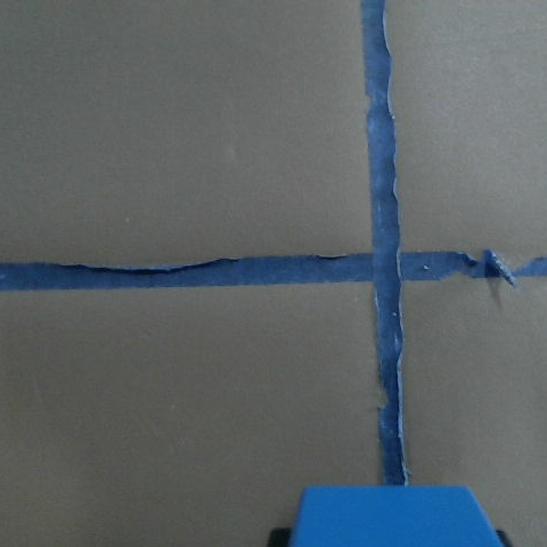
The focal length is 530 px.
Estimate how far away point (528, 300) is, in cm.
18.2
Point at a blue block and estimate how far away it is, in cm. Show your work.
Location: (336, 515)
Edge pixels: (298, 516), (486, 516)
Span in the image = 486 - 298 = 188 px
Actual span ≈ 4.6 cm
Distance = focal length · actual span / span in the image = 530 · 4.6 / 188 = 13.0 cm
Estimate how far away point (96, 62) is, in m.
0.192
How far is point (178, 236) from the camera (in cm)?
18.5
